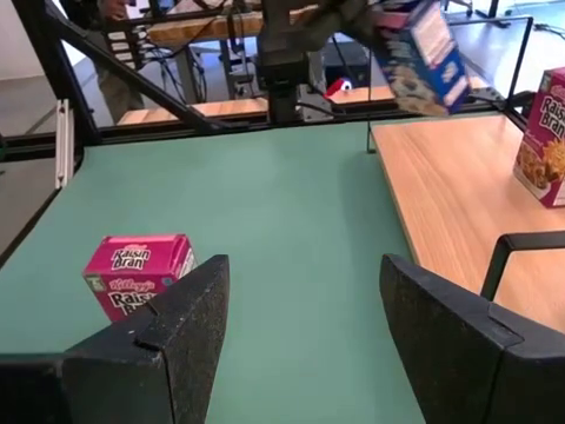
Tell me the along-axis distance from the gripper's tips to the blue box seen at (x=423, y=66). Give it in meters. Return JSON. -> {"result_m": 0.293}
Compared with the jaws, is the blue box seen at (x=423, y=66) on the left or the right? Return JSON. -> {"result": "right"}
